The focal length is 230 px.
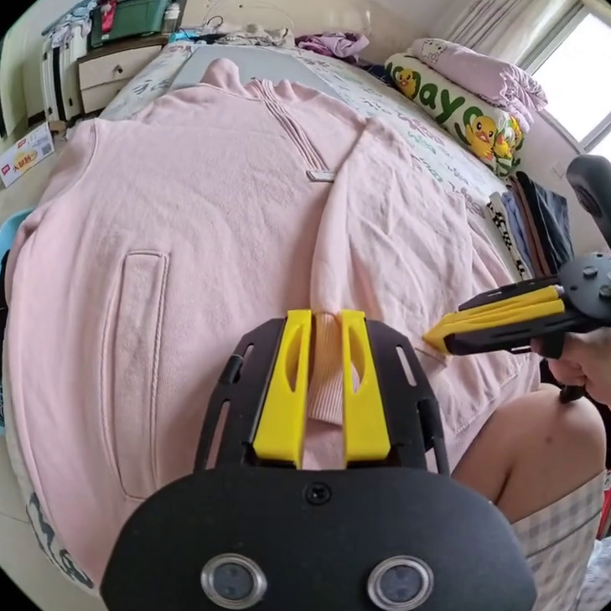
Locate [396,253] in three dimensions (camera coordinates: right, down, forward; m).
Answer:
(0.105, -0.061, 0.257)

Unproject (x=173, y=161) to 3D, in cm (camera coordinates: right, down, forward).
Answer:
(-15.7, -16.8, 22.2)

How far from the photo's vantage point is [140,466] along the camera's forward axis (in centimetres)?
10.1

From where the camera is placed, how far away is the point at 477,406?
7.53 inches

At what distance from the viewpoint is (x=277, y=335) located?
0.11m

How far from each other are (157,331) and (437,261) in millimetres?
313

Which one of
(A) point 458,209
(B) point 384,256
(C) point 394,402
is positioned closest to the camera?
(C) point 394,402

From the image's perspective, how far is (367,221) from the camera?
265 millimetres

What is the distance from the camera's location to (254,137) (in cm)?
28.1

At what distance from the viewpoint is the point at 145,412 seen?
11.5 cm

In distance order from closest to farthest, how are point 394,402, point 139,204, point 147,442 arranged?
point 394,402 < point 147,442 < point 139,204

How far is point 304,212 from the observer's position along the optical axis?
24.0 cm

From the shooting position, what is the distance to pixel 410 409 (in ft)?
0.22

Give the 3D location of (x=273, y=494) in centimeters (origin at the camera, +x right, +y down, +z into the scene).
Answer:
(-0.8, 4.5, 4.5)

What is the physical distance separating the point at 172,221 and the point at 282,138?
0.728 feet

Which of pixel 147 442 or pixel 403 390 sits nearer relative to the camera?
pixel 403 390

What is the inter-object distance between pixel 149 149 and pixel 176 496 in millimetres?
348

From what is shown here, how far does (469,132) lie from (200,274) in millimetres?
1382

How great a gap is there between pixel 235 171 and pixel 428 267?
0.847 ft

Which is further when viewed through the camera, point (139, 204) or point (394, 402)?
point (139, 204)

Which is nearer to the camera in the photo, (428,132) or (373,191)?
(373,191)

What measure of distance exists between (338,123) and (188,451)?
53.4 centimetres

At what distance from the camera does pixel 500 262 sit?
0.36 metres
